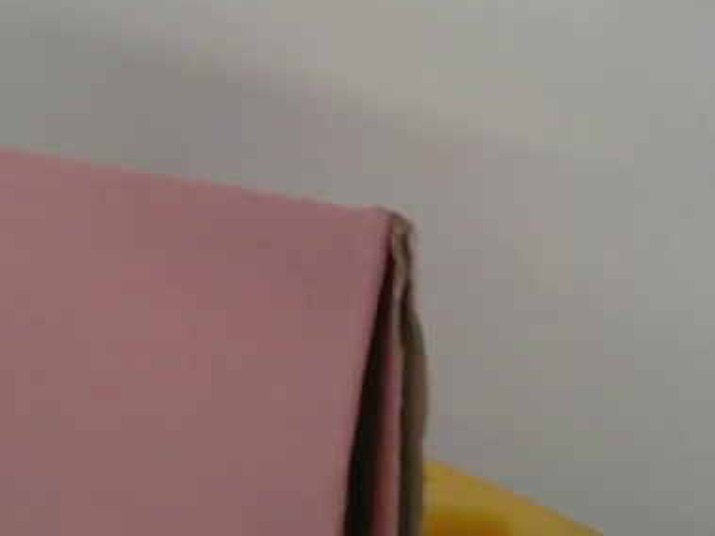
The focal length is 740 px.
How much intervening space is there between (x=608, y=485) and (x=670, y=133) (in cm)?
17.5

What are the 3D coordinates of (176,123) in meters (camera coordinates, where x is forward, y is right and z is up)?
(0.292, -0.074, 0.059)

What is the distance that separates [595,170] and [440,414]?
140 mm

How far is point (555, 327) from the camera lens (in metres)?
0.300

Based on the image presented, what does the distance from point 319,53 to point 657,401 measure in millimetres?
200

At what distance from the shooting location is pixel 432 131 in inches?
12.74

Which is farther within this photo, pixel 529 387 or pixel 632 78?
pixel 632 78

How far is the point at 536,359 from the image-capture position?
0.292 metres

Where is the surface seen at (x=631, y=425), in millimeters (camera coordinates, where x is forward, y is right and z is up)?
(291, 103, -59)

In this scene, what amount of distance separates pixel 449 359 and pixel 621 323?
0.078 meters

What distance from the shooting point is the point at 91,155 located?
10.90 inches

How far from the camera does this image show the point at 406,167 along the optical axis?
1.025 feet

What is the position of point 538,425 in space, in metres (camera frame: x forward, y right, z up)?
(0.281, 0.066, -0.057)

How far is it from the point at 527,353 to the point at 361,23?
0.547ft

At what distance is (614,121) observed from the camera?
1.159ft

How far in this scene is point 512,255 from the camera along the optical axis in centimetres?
30.8

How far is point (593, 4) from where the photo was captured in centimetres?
38.4

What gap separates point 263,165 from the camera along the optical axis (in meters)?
0.295

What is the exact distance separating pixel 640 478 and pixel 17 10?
309 millimetres

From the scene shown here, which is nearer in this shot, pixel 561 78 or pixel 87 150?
pixel 87 150

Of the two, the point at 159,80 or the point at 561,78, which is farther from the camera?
the point at 561,78
